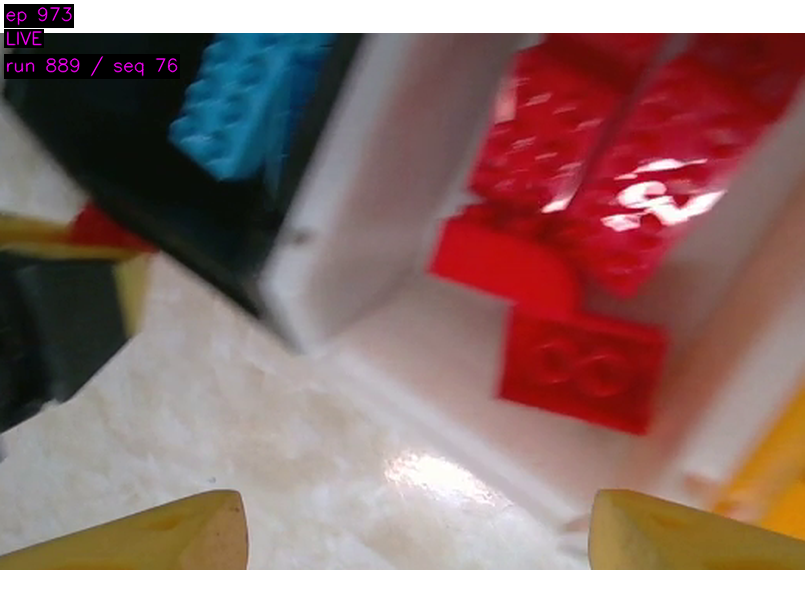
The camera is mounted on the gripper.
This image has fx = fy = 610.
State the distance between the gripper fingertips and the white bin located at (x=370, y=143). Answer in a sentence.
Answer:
Measured at the fingertips, my distance to the white bin located at (x=370, y=143) is 10.0 centimeters.
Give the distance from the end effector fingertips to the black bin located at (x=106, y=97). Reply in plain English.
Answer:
Straight-line range from the fingertips to the black bin located at (x=106, y=97): 21.1 centimeters.
